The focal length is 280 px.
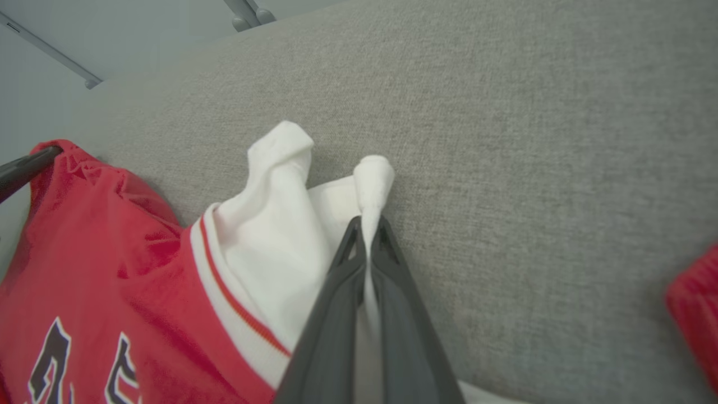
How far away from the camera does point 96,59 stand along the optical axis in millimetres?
832

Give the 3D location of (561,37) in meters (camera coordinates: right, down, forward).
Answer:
(0.079, -0.063, 0.105)

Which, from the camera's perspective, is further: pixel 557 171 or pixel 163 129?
pixel 163 129

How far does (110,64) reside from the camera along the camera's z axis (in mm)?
846

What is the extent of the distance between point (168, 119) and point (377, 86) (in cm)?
17.9

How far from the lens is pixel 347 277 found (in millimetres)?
74

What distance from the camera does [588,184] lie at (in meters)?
0.078

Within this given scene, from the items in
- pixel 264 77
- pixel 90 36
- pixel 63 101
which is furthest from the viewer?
pixel 63 101

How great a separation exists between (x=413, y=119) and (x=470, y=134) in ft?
0.080

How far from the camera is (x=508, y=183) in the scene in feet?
0.286

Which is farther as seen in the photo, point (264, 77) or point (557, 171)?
point (264, 77)

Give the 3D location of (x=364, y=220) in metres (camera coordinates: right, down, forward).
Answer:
(0.002, 0.007, 0.090)

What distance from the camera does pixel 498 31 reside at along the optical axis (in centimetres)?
11.9

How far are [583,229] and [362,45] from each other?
0.138m

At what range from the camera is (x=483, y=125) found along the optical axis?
0.100m

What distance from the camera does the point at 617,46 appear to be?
9.4cm

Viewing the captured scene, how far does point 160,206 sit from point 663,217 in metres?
0.204

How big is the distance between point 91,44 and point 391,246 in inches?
45.42

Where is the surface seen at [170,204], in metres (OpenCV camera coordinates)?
(-0.109, 0.002, 0.159)

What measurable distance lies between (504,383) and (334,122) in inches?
4.55

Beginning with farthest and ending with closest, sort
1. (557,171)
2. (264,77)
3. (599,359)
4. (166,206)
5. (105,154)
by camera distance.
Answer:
(105,154) → (264,77) → (166,206) → (557,171) → (599,359)

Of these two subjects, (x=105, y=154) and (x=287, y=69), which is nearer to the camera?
(x=287, y=69)

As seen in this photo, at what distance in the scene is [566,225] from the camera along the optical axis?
7.6 centimetres
